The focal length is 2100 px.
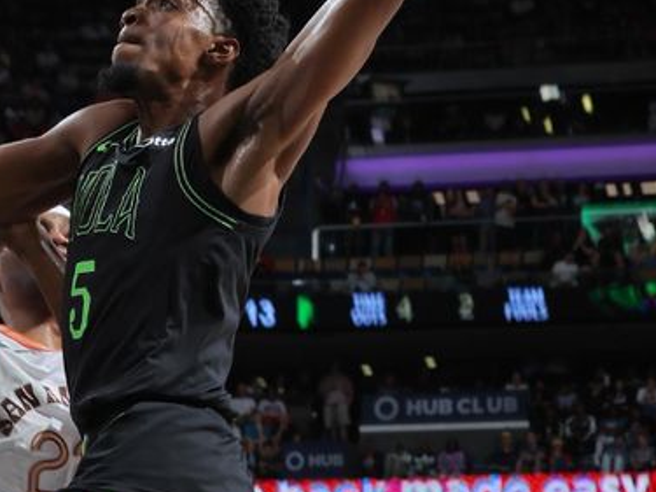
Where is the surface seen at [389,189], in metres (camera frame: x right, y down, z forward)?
(0.90, -0.82, 30.86)

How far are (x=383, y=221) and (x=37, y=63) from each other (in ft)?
21.3

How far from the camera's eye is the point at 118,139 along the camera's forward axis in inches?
184

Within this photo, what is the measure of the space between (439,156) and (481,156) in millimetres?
634

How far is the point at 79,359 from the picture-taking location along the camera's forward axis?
435 centimetres

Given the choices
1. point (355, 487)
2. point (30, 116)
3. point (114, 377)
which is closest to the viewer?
point (114, 377)

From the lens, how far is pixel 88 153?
4.74 meters

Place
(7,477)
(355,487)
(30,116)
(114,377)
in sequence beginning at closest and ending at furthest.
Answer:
(114,377)
(7,477)
(355,487)
(30,116)

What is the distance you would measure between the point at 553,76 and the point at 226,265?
28.0 metres

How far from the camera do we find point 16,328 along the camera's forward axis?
628 centimetres

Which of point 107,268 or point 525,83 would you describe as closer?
point 107,268

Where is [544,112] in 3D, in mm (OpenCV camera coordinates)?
(3239, -1991, 31530)

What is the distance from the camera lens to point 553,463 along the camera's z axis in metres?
26.5

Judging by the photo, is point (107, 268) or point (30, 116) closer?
point (107, 268)

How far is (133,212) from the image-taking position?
172 inches

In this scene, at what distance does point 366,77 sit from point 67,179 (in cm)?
2762

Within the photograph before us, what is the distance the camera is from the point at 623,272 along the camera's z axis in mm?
27810

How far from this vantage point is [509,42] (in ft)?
106

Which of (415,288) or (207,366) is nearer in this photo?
(207,366)

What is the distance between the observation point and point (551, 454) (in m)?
26.6

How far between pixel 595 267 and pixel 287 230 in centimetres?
505

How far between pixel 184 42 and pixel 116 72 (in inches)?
7.1

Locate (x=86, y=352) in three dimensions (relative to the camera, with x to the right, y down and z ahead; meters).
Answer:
(-0.50, 0.22, 4.33)
